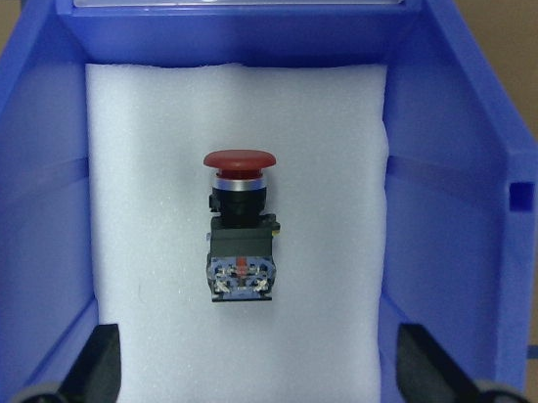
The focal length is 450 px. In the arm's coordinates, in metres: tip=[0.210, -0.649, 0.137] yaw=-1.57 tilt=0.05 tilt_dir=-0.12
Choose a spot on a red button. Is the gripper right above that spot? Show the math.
Red button: at (239, 163)
Spot straight below the gripper: (251, 268)
Error right in the image ≈ -0.006 m
Error up in the image ≈ 0.056 m
Image right, in the arm's axes = (cos(yaw), sin(yaw)) = (cos(-1.57), sin(-1.57)) = (0.001, -1.000)
Image up, in the arm's axes = (-sin(yaw), cos(yaw)) = (1.000, 0.001)
Move = error right × image right + error up × image up = -0.006 × (0.001, -1.000) + 0.056 × (1.000, 0.001) = (0.056, 0.006) m
Target = tip + move = (0.210, -0.649) + (0.056, 0.006) = (0.266, -0.643) m
Length of the move = √(0.056² + 0.006²) = 0.056 m
Lined up (within 0.02 m)? 0.056 ≥ 0.02, so no
